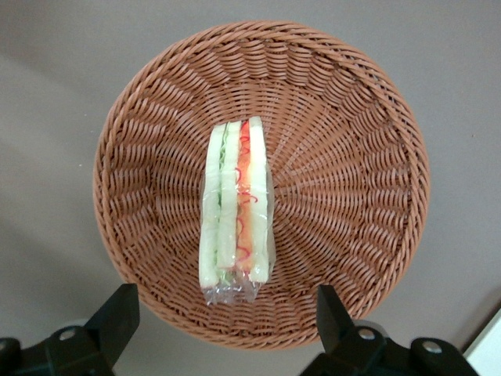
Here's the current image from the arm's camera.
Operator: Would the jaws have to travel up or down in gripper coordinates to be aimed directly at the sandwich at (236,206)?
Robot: up
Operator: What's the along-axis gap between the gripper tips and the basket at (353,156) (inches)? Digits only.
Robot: 5.6
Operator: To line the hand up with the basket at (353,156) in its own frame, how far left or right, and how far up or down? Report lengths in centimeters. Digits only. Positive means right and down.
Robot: (11.1, -6.4)
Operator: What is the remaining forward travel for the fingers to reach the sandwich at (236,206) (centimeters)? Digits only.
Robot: 6.7
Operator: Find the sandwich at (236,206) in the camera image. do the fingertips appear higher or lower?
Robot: Lower
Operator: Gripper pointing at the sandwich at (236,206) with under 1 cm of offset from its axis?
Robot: No
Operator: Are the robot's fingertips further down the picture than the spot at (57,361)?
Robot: No
